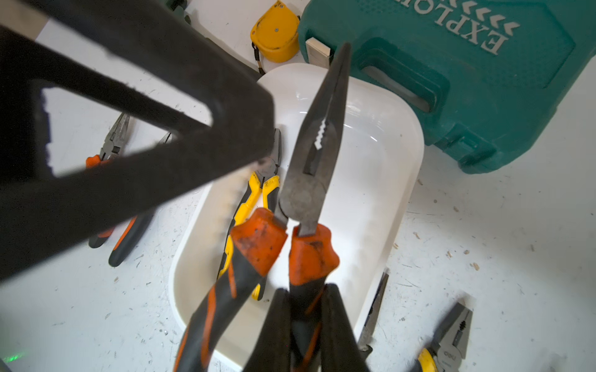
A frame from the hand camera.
- The spot at pixel 145,263 or the spot at pixel 432,265, farther from camera? Tell me briefly.
- That would be the spot at pixel 145,263.
- Report the point-to-point distance between the yellow tape measure at 274,32 and the spot at pixel 365,64. Tell me briefly.
- Straight line: 11.9 centimetres.
- Between the spot at pixel 438,18 and the yellow tape measure at 274,32, which is further from where the shot was taken? Tell me briefly.
- That would be the yellow tape measure at 274,32.
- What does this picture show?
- A gripper holds a pair of pliers with orange and black handles above a white tray, with more tools lying around it.
- If I'm looking through this camera, how far away is the spot at pixel 268,37? Tell me briefly.
- The spot at pixel 268,37 sits about 25.8 centimetres away.
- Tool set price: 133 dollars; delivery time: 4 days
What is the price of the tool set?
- 133 dollars
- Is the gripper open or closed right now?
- Closed on a tool
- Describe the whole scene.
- A pair of orange and black pliers is held up close to the camera over a white tray that has a yellow and black handled tool in it. More pliers lie on the pale surface to the left and at the lower right. A green plastic case and a yellow tape measure sit near the top.
